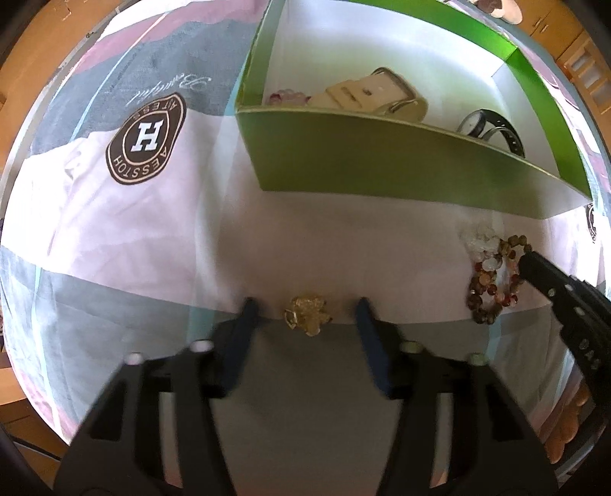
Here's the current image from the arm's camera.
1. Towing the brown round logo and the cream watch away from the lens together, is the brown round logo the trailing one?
no
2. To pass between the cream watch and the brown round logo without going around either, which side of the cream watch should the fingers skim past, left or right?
left
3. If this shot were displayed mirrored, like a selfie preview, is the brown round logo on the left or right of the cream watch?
right
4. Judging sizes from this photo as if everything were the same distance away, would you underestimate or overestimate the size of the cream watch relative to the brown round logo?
overestimate
